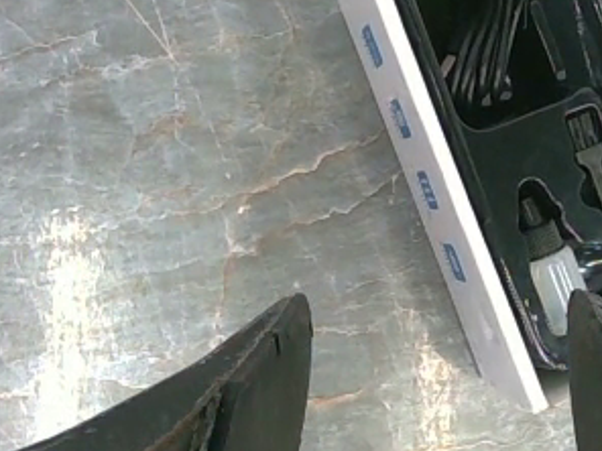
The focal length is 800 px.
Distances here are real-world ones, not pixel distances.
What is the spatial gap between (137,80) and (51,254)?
0.073 metres

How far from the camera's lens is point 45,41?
31.7cm

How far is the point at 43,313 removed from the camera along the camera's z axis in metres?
0.319

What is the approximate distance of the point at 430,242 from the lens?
1.091 ft

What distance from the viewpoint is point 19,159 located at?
317 mm

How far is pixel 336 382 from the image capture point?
0.332 meters

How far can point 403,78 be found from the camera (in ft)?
0.894

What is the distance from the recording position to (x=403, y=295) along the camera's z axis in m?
0.335

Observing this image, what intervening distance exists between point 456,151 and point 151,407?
0.665 ft

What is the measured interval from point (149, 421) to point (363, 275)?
24.5cm

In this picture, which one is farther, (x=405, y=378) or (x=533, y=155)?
(x=405, y=378)

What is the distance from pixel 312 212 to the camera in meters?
0.330

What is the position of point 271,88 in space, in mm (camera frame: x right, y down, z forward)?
(-11, -55, 327)

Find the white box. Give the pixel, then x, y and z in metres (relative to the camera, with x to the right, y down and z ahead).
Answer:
[438, 185], at (0.050, -0.014, 0.285)

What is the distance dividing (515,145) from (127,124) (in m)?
0.148

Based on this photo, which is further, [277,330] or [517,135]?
[517,135]

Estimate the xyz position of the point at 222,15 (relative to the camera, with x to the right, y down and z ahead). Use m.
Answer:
(-0.030, -0.083, 0.325)

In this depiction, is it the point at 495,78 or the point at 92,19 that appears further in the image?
the point at 92,19
